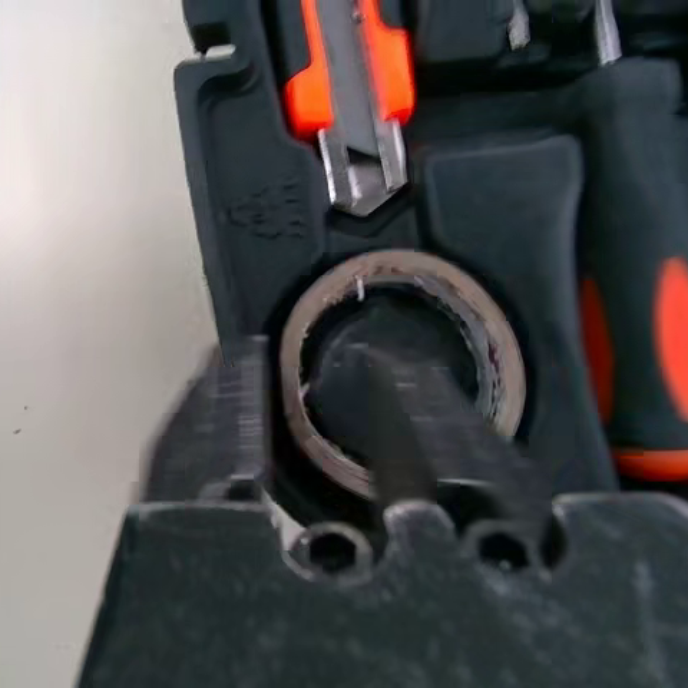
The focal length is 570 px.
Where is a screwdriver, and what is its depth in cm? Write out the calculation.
Location: (341, 56)
Opposite edges: (287, 110), (415, 102)
Size in pixels = √((415 − 287)² + (110 − 102)²) = 128 px
Actual size ≈ 2.8 cm
Depth = focal length × actual size ÷ size in pixels = 570 × 2.8 ÷ 128 = 12.5 cm
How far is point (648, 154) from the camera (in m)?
0.120
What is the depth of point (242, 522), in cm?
6.1
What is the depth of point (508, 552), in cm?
6.1
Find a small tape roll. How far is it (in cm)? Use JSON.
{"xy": [422, 273], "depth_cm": 11.9}
